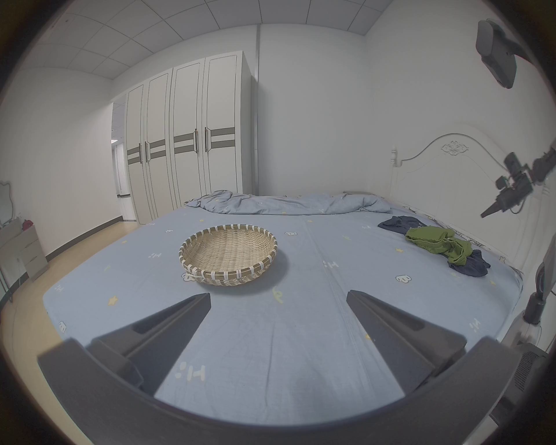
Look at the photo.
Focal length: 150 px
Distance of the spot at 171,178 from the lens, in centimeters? 136.3 cm.
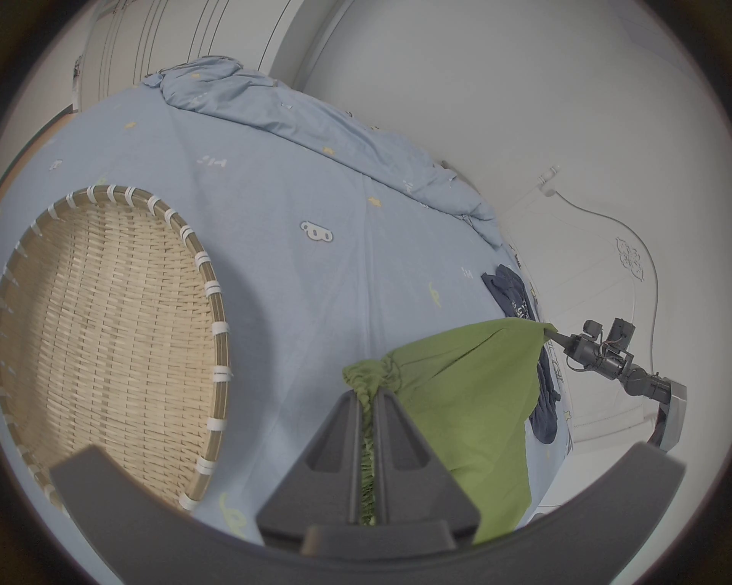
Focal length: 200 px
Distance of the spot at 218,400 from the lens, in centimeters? 8.4 cm.
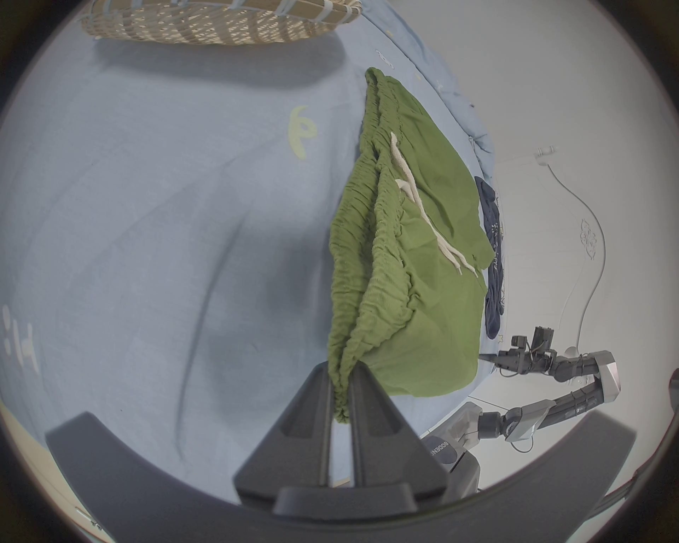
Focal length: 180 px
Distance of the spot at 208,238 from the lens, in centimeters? 8.0 cm.
